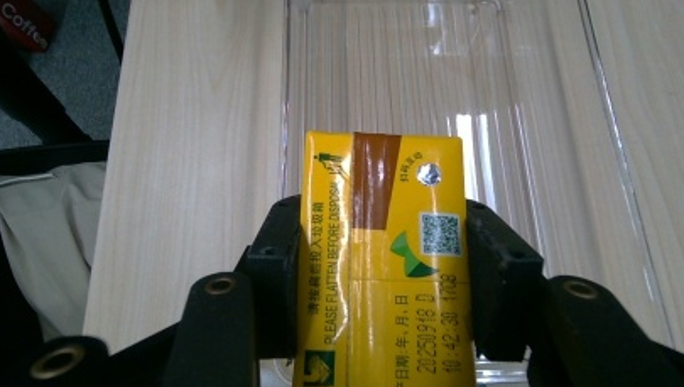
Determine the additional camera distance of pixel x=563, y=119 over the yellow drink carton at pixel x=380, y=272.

18.9 cm

